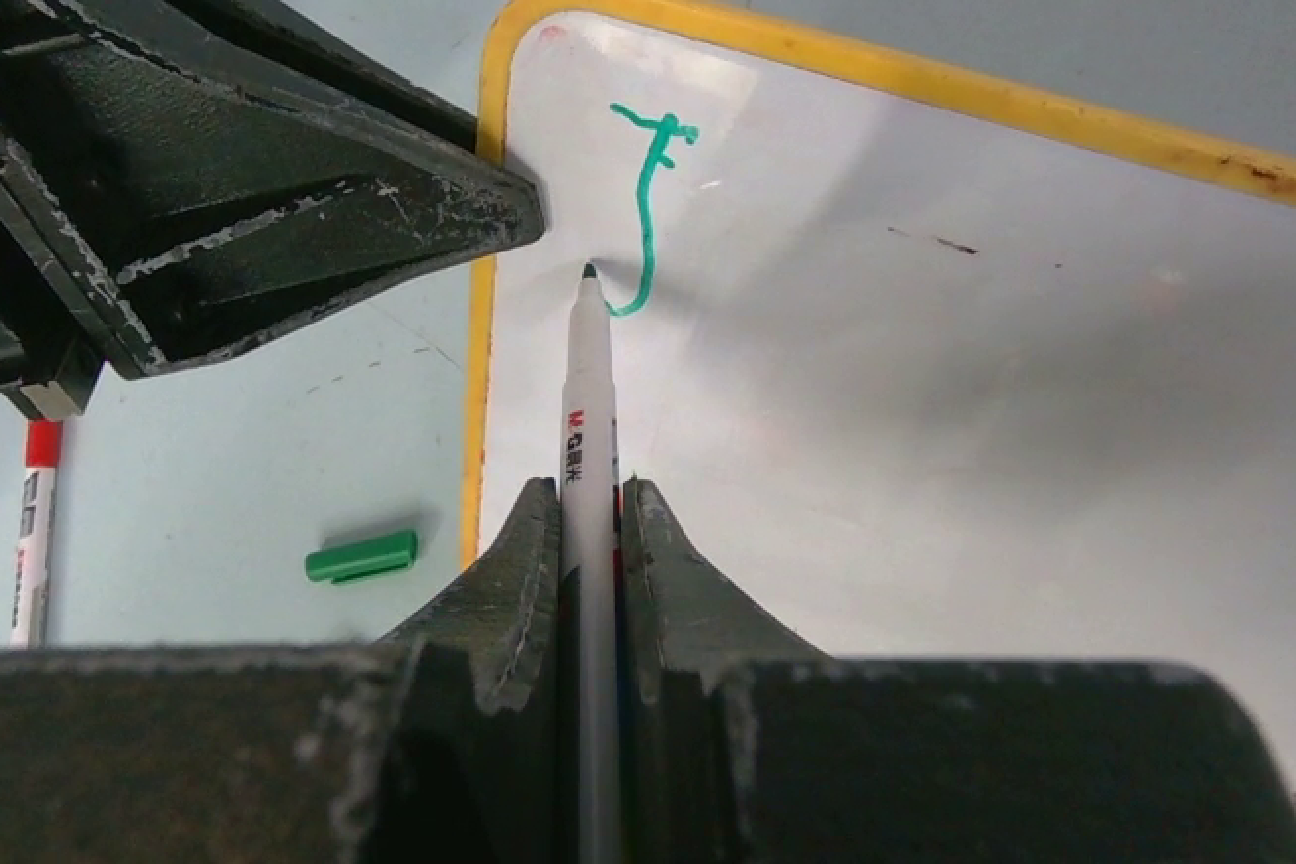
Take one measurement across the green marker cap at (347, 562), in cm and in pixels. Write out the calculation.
Actual span ~ 4.3 cm
Edges: (306, 572), (417, 546)
Apparent span = sqrt((417 - 306)**2 + (572 - 546)**2) = 114 px
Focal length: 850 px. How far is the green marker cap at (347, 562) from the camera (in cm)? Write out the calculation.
Distance from the camera = focal length * actual span / apparent span = 850 * 4.3 / 114 = 32.1 cm
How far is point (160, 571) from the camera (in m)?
0.33
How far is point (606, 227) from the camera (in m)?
0.18
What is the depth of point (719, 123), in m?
0.16
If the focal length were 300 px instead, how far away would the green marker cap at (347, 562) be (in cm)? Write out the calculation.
Distance from the camera = focal length * actual span / apparent span = 300 * 4.3 / 114 = 11.3 cm
